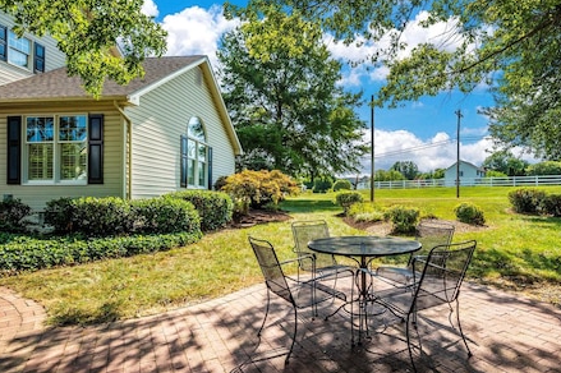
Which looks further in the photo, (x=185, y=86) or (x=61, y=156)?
(x=185, y=86)

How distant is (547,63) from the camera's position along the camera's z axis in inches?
273

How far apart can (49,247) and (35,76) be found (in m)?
7.67

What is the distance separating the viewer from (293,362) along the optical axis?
297 centimetres

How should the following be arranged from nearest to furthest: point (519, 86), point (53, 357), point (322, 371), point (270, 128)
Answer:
point (322, 371), point (53, 357), point (519, 86), point (270, 128)

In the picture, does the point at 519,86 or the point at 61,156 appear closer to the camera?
the point at 519,86

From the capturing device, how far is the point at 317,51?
6.90 m

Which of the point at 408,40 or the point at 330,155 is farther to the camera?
the point at 330,155

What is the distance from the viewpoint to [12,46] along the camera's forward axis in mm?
11794

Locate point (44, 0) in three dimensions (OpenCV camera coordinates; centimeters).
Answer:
(-424, -338, 676)

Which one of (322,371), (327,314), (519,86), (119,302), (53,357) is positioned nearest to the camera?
(322,371)

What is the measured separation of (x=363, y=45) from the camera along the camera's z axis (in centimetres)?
673

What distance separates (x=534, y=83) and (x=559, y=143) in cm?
307

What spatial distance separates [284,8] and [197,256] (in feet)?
16.6

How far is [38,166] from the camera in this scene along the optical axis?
1023 cm

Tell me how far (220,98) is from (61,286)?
33.2ft

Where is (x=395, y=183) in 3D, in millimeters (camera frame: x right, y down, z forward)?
(14146, -383, 40490)

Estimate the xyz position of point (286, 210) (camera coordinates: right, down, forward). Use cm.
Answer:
(43, 124, 1789)

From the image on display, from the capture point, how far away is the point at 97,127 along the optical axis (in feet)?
31.5

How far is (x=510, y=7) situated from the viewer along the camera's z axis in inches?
212

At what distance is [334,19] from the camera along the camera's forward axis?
19.6ft

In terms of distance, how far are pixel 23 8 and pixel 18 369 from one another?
6.64 m

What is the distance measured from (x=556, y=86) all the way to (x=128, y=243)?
11232 millimetres
